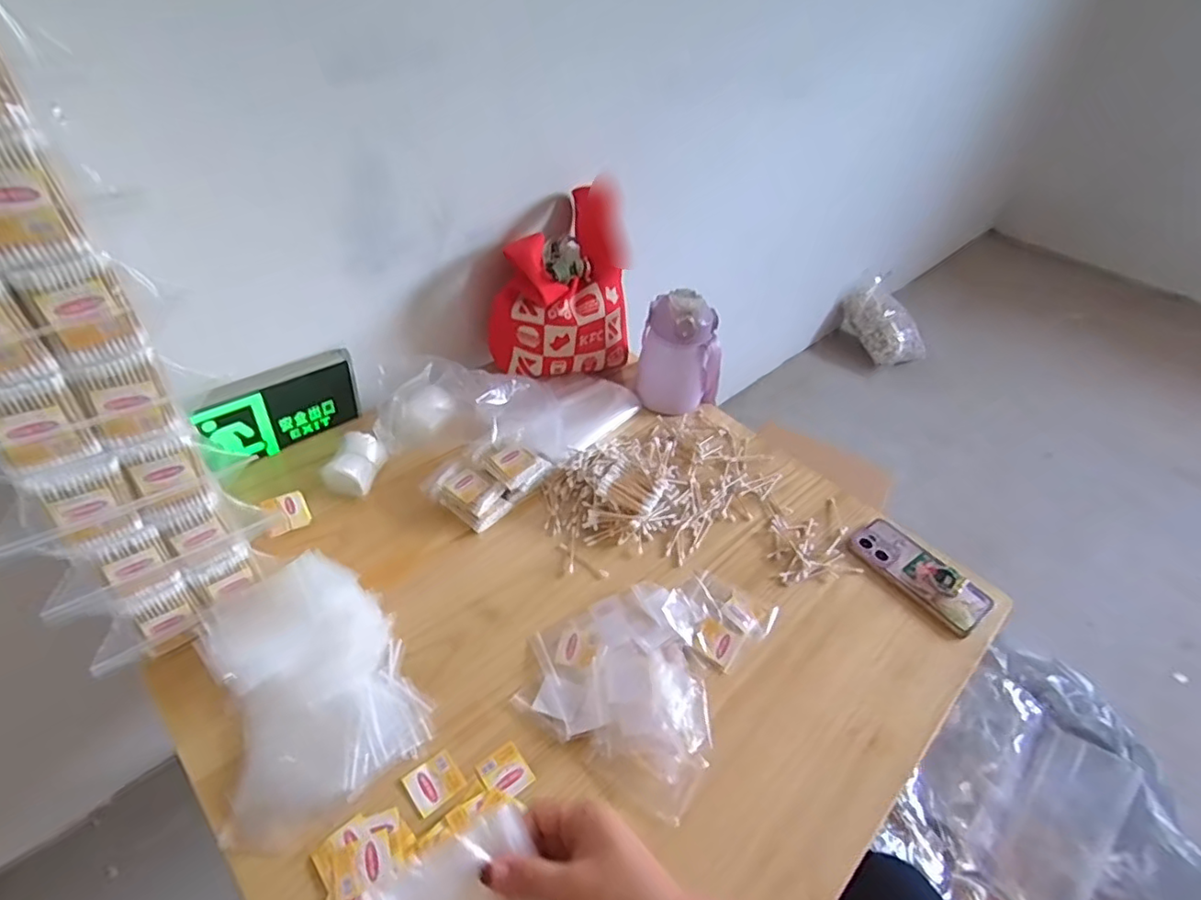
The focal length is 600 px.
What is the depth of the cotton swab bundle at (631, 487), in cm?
75.9
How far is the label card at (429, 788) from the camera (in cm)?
52.6
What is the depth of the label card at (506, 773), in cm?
53.7
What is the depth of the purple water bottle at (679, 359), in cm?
88.6
